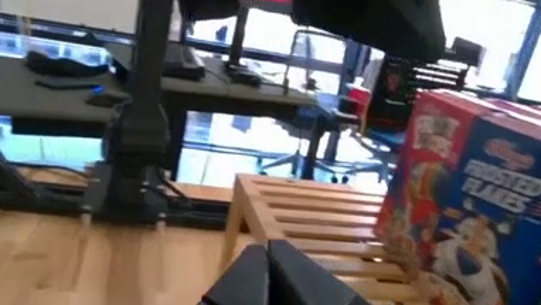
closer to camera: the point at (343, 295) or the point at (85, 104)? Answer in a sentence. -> For the point at (343, 295) versus the point at (85, 104), closer to the camera is the point at (343, 295).
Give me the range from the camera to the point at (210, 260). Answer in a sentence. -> The range from the camera to the point at (210, 260) is 619mm.
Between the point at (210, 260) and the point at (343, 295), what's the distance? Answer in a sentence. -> A straight line from the point at (210, 260) to the point at (343, 295) would be 567mm long.
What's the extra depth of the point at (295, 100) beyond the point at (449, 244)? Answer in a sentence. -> Taking the point at (449, 244) as the reference, the point at (295, 100) is farther away by 925mm.
